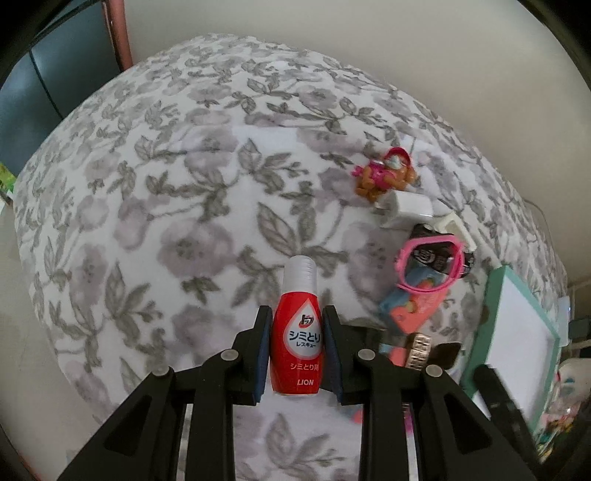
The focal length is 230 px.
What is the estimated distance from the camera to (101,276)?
167 millimetres

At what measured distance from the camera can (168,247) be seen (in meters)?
0.186

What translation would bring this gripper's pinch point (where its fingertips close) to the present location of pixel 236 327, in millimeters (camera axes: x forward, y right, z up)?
(42, -46, -24)

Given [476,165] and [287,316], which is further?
[476,165]

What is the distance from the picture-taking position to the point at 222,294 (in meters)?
0.179

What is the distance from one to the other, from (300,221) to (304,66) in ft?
1.133

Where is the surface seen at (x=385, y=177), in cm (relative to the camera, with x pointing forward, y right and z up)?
(21.0, 9.3, 7.9)

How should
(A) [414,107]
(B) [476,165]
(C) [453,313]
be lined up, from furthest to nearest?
(A) [414,107], (B) [476,165], (C) [453,313]

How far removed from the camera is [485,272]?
0.218m

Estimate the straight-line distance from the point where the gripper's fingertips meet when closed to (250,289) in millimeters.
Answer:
64

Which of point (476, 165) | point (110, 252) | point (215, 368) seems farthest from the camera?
point (476, 165)

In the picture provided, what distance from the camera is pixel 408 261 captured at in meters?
0.209

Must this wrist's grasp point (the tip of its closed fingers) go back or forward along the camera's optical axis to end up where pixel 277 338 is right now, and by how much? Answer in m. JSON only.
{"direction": "back", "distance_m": 0.030}

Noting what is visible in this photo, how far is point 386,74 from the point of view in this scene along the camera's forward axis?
0.337 metres

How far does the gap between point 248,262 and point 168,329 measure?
3.60 inches

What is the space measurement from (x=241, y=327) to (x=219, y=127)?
219mm

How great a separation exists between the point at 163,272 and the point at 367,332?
0.177 meters

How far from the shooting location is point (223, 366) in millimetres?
69

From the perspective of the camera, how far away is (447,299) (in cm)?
20.1

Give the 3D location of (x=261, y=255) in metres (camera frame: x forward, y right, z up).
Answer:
(0.195, -0.028, -0.001)

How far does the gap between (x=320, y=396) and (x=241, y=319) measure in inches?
3.66

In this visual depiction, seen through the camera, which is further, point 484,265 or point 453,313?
point 484,265

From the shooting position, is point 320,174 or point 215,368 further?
point 320,174

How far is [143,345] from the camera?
155mm

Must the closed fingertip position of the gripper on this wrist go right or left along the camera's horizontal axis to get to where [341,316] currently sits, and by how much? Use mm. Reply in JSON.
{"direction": "right", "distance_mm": 41}

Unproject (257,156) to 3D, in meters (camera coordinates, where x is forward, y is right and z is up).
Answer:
(0.228, -0.040, 0.106)

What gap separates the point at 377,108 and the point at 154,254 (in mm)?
373
